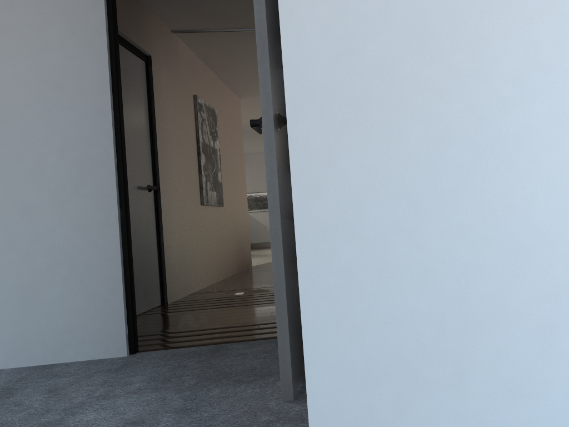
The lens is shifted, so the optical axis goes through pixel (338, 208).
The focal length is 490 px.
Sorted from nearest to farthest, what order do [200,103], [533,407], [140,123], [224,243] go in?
[533,407], [140,123], [200,103], [224,243]

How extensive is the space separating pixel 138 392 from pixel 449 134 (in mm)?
1539

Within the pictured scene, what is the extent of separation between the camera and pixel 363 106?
106 cm

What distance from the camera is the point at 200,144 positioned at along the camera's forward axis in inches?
204

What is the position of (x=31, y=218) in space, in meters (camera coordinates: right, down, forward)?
(-1.50, 0.05, 2.39)

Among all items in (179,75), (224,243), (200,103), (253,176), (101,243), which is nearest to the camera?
(101,243)

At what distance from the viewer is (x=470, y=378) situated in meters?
1.04

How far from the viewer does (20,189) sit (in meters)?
2.39

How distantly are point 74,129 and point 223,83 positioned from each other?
4.16 metres

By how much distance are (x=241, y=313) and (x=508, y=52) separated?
277 centimetres

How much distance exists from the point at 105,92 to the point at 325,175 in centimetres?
187

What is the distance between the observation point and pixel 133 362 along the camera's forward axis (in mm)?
2302

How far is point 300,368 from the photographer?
6.06 feet

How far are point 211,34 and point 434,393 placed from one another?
14.9 feet

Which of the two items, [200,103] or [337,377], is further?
[200,103]

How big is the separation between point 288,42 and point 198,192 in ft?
13.8

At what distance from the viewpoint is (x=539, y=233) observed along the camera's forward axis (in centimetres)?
104

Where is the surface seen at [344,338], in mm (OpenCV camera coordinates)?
(14, 279, 1049)

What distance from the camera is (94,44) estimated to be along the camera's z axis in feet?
8.04

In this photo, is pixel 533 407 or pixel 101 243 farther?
pixel 101 243

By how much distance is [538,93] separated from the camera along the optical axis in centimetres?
104

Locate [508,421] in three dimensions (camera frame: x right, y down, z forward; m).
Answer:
(0.36, 0.45, 1.03)

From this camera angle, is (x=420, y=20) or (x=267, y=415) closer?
(x=420, y=20)
